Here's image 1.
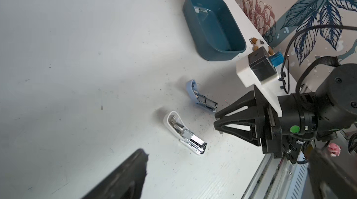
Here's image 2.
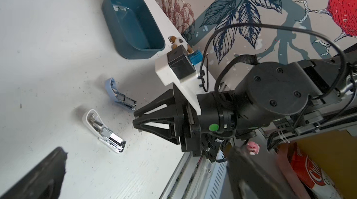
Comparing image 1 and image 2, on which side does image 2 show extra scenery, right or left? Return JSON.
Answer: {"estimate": "right"}
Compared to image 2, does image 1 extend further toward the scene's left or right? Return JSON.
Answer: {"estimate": "left"}
